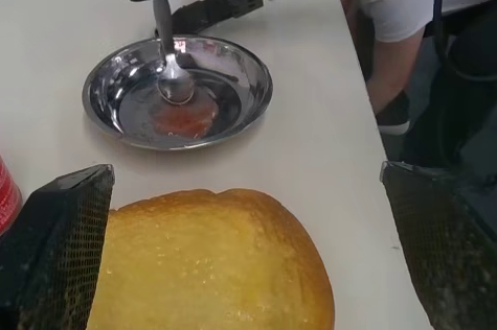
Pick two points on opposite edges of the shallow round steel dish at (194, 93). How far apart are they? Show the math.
Actual size ≈ 13.4 cm
Opposite edges: (83, 93), (271, 93)
Size in the image = 271 - 83 = 188 px
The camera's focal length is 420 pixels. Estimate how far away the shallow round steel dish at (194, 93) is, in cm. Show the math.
Distance from the camera = focal length * actual size / size in the image = 420 * 13.4 / 188 = 29.9 cm
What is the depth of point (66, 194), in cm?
7.5
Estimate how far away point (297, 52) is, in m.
0.364
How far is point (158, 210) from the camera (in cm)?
22.0
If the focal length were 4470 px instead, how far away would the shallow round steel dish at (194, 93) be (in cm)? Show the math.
Distance from the camera = focal length * actual size / size in the image = 4470 * 13.4 / 188 = 318.6 cm
